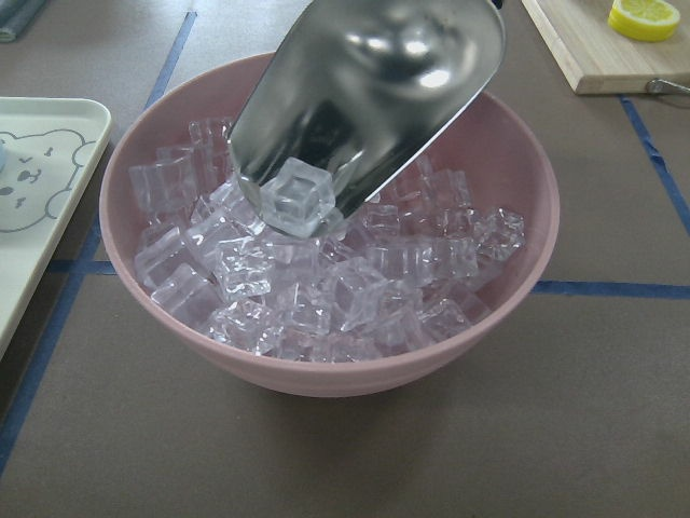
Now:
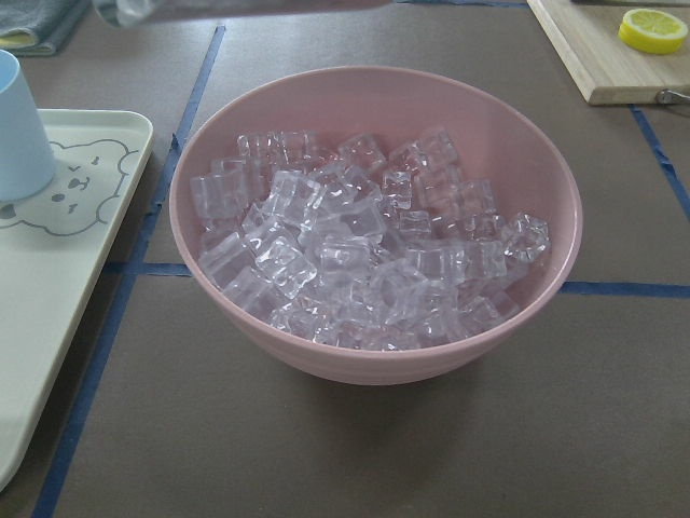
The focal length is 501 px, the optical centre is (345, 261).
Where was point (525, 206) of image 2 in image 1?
[501, 200]
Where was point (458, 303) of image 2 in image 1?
[424, 306]
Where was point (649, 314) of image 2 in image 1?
[635, 316]
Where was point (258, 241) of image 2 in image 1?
[199, 237]
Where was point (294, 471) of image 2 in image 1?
[245, 489]
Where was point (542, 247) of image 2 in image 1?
[517, 244]
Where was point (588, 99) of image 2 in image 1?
[574, 88]
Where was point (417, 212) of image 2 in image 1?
[386, 206]
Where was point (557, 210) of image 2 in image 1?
[534, 204]
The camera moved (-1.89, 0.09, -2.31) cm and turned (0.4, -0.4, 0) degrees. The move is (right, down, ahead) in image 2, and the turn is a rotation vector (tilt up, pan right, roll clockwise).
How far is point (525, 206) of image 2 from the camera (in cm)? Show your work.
Match in image 1: (501, 200)
Lens distortion: small
Without the rotation = (501, 200) rotated by (-0.4, 0.4, 0) degrees = (505, 203)
Parallax in x = 505 - 525 = -20 px
Pixels from centre = 505 - 345 = 160 px
Depth = (focal length * move right - pixels from centre * move ahead) / parallax = (501 * (-1.89) - 160 * (-2.31)) / (-20) = (-946.89 - (-369.6)) / (-20) = -577.29 / (-20) = 28.9 cm
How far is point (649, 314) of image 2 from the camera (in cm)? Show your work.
Match in image 1: (635, 316)
Lens distortion: small
Without the rotation = (635, 316) rotated by (-0.4, 0.4, 0) degrees = (640, 320)
Parallax in x = 640 - 649 = -9 px, too small to triangulate
Depth by eye: about 31.7 cm
